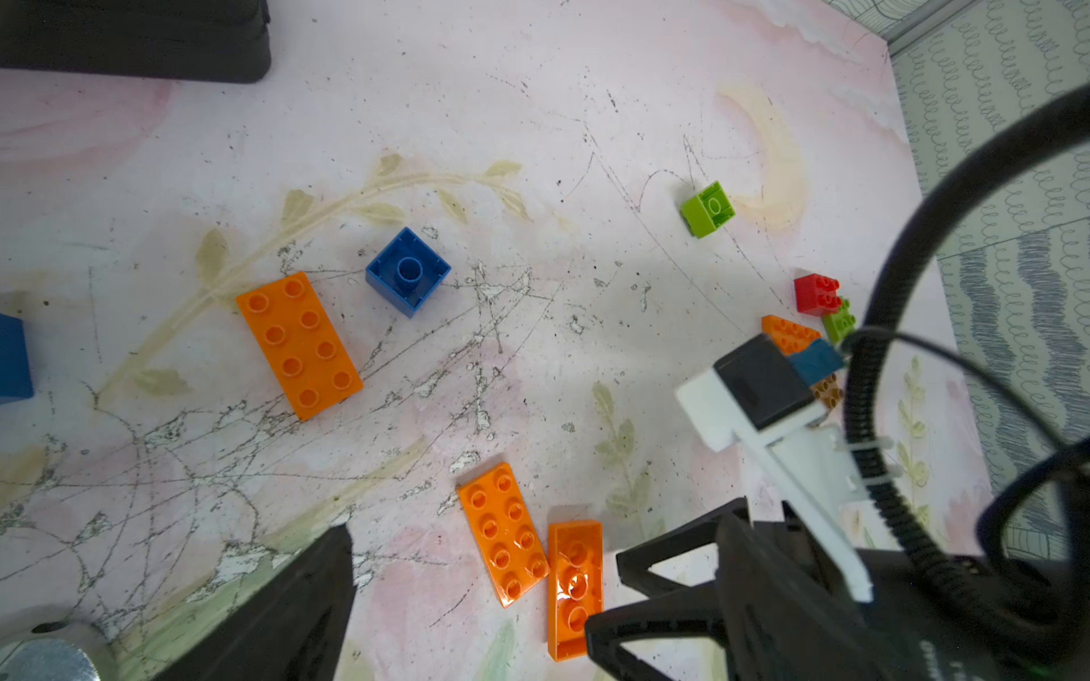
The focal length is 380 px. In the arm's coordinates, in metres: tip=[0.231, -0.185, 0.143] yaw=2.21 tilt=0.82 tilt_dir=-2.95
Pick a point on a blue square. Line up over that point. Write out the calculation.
Blue square: at (407, 273)
Spot straight below the gripper: (438, 487)
Offset right in the image: about -0.026 m
Offset up in the image: about 0.107 m
Image right, in the arm's axes = (cos(yaw), sin(yaw)) = (cos(2.21), sin(2.21)) = (-0.597, 0.803)
Image up, in the arm's axes = (-sin(yaw), cos(yaw)) = (-0.803, -0.597)
Move = offset right * image right + offset up * image up = -0.026 * (-0.597, 0.803) + 0.107 * (-0.803, -0.597) = (-0.070, -0.085) m
New position = tip + move = (0.231, -0.185) + (-0.070, -0.085) = (0.161, -0.270) m
Distance to move = sqrt((-0.070)^2 + (-0.085)^2) = 0.110 m
Lined up already (within 0.02 m)? 0.110 >= 0.02, so no
